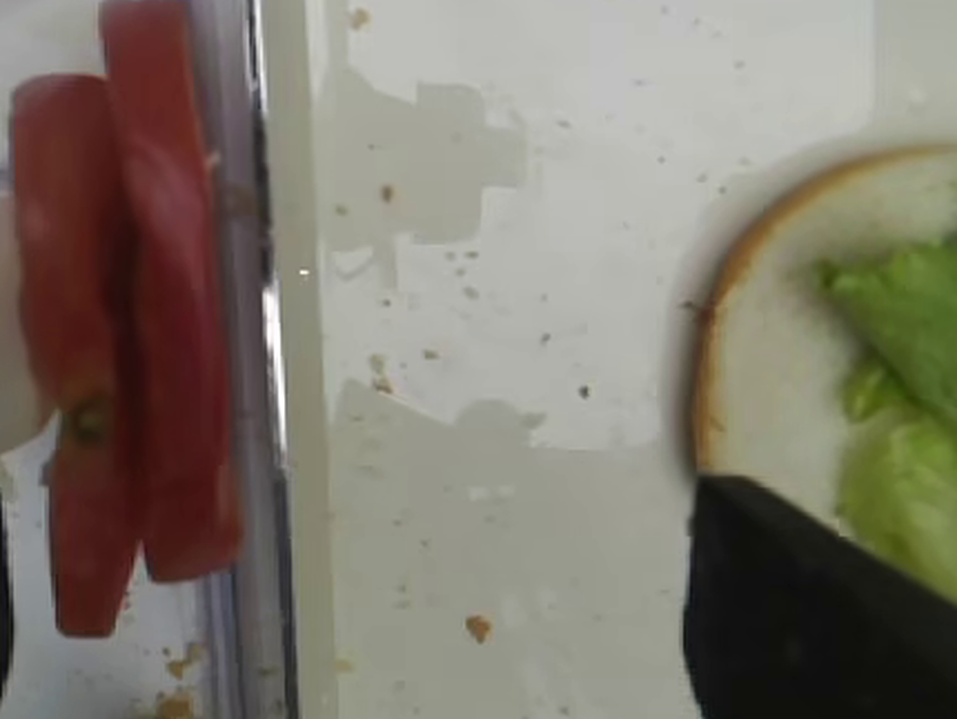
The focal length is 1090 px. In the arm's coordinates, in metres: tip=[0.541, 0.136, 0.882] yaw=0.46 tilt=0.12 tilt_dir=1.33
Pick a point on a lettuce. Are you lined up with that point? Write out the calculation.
Lettuce: pixel (942, 337)
Where the gripper would land: (303, 311)
Offset right in the picture ≈ 0.109 m
Offset up in the picture ≈ 0.002 m
Picture right, in the arm's axes = (cos(yaw), sin(yaw)) = (cos(0.46), sin(0.46)) = (0.896, 0.444)
Picture up, in the arm's axes = (-sin(yaw), cos(yaw)) = (-0.444, 0.896)
Move = offset right × picture right + offset up × picture up = 0.109 × (0.896, 0.444) + 0.002 × (-0.444, 0.896) = (0.097, 0.050) m
Target = tip + move = (0.541, 0.136) + (0.097, 0.050) = (0.638, 0.186) m
Distance to move = √(0.097² + 0.050²) = 0.109 m
Lined up (within 0.02 m)? 0.109 ≥ 0.02, so no
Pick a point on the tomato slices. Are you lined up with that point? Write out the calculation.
Tomato slices: pixel (130, 317)
Where the gripper would land: (303, 311)
Offset right in the picture ≈ -0.028 m
Offset up in the picture ≈ 0.014 m
Picture right, in the arm's axes = (cos(yaw), sin(yaw)) = (cos(0.46), sin(0.46)) = (0.896, 0.444)
Picture up, in the arm's axes = (-sin(yaw), cos(yaw)) = (-0.444, 0.896)
Move = offset right × picture right + offset up × picture up = -0.028 × (0.896, 0.444) + 0.014 × (-0.444, 0.896) = (-0.031, 0.000) m
Target = tip + move = (0.541, 0.136) + (-0.031, 0.000) = (0.510, 0.136) m
Distance to move = √((-0.031)² + 0.000²) = 0.031 m
Lined up (within 0.02 m)? 0.031 ≥ 0.02, so no
